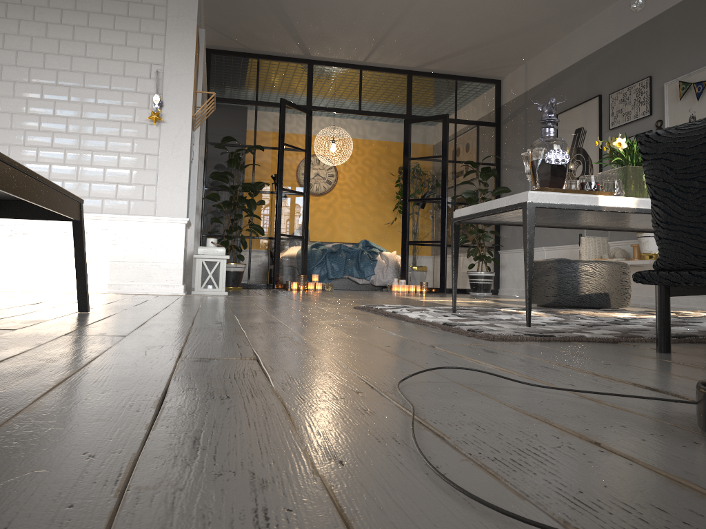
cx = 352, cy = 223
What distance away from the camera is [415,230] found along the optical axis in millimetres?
7981

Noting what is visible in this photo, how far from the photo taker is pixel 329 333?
74.0 inches

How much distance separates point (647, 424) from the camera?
2.50 feet

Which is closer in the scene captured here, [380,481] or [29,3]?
[380,481]

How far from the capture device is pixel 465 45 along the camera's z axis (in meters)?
7.33

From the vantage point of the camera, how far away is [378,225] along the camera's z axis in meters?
10.8

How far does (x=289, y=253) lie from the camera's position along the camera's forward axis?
7.44 m

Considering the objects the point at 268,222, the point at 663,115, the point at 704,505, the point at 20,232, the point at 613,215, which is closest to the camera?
the point at 704,505

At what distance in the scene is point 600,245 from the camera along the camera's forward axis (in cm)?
599

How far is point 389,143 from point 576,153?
470 centimetres

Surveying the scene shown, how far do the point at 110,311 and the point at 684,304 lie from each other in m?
4.49

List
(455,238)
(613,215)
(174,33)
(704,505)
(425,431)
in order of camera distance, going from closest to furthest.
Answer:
(704,505) < (425,431) < (613,215) < (455,238) < (174,33)

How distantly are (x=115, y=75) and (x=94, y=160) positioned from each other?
68cm

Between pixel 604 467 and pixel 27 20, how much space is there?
5150mm

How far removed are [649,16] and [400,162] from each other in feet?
18.7

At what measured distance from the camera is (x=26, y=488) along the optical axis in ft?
1.57

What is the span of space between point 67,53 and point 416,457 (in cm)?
486

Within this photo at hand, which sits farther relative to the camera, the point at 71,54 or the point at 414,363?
the point at 71,54

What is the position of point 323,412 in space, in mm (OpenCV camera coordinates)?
(-38, 244, 782)

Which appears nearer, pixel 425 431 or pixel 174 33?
pixel 425 431

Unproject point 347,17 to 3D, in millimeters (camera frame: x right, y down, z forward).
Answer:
(-64, -2241, 6652)

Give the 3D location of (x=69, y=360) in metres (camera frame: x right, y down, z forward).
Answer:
(-0.54, 0.26, 1.15)

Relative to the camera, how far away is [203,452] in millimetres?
577
